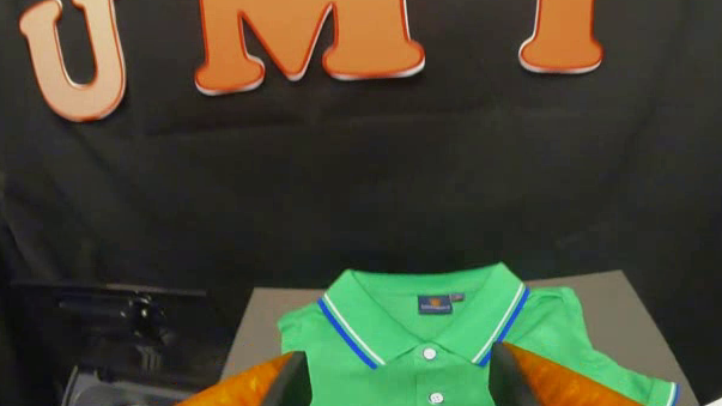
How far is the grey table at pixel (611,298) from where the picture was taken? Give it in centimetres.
33.8

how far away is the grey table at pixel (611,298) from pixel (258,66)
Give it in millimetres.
664

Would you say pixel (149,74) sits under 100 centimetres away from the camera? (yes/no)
yes

